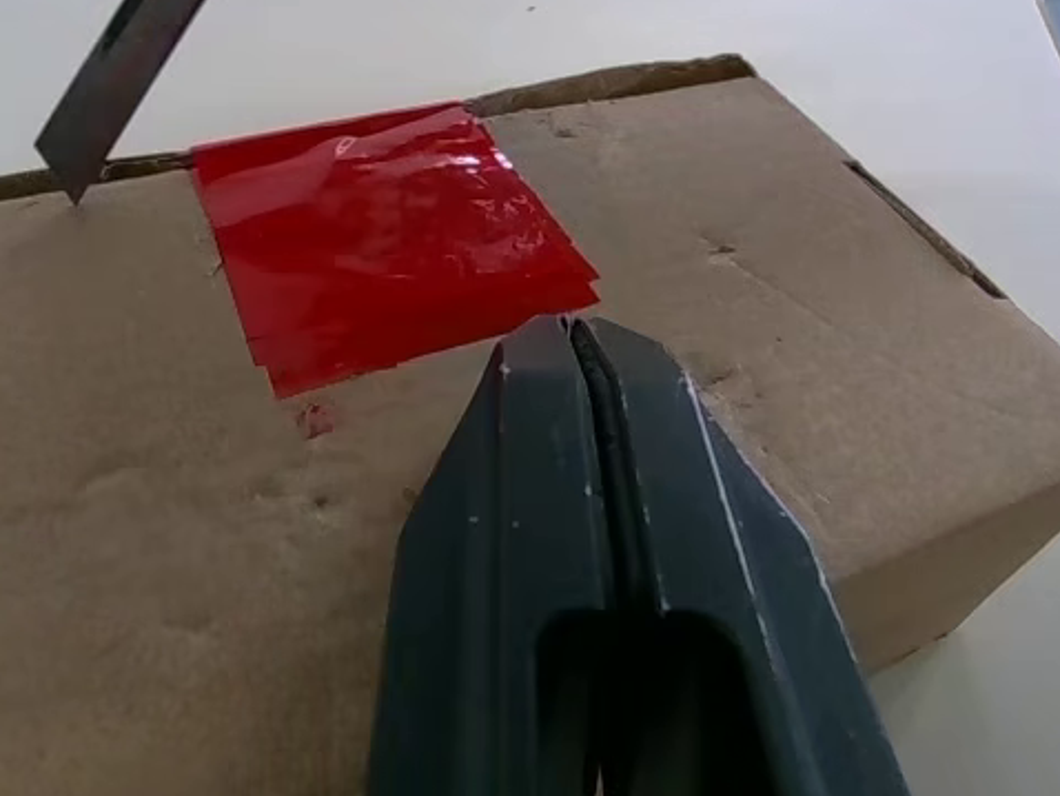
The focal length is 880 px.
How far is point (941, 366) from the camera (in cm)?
11.6
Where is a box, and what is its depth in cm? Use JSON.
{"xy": [129, 588], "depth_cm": 8.5}
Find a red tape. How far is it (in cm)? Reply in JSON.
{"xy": [382, 240], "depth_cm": 12.4}
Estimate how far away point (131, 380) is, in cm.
10.4
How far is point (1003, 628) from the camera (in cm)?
15.5
